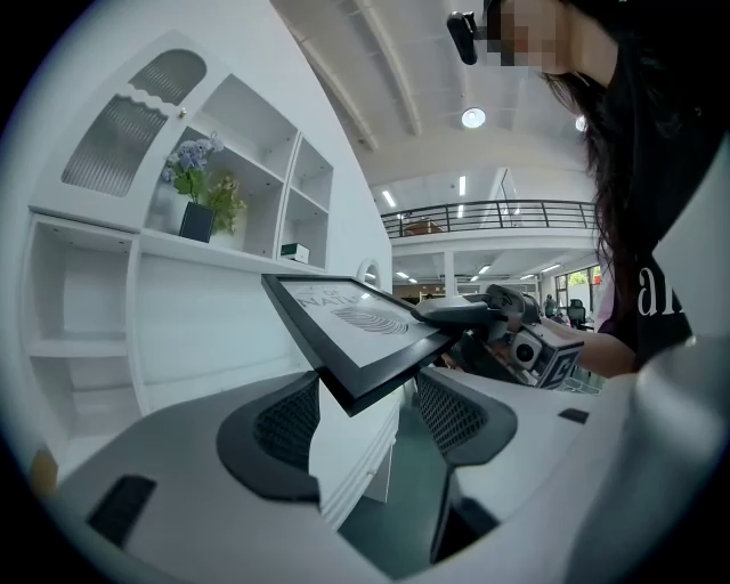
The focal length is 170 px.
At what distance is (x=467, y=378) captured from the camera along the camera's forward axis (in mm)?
70

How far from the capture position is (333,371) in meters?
0.077

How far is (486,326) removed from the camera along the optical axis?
13.9cm

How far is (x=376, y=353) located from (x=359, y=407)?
33 millimetres

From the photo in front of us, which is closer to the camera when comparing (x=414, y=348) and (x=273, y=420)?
(x=273, y=420)

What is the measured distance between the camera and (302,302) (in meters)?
0.123

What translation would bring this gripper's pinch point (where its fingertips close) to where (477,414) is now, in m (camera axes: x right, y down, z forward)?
(0.033, -0.007, -0.061)

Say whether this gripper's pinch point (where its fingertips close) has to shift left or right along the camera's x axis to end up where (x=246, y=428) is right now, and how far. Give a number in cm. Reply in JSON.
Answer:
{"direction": "left", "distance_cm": 4.7}

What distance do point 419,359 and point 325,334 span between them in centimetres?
5.8

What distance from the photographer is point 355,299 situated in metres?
0.146

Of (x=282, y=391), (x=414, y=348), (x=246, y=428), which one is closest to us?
(x=246, y=428)

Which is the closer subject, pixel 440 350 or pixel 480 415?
pixel 480 415

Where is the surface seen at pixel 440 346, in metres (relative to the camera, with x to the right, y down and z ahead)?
(0.050, 0.038, 0.108)

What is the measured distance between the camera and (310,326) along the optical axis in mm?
103

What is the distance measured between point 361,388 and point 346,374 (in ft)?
0.034

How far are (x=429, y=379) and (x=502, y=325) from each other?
11.9 cm

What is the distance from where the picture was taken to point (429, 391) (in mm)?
76

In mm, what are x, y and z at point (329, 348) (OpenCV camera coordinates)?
(-21, 33, 92)

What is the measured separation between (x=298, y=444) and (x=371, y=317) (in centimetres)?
9.1

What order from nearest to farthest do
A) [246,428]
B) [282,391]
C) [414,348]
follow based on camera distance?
[246,428] < [282,391] < [414,348]

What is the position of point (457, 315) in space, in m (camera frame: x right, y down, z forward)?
(0.076, 0.022, 0.134)

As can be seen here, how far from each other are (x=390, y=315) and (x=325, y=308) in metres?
0.050

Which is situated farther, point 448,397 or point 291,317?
point 291,317

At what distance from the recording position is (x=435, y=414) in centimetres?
7.2

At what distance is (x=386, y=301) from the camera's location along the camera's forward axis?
0.153m

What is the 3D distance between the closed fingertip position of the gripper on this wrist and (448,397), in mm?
54
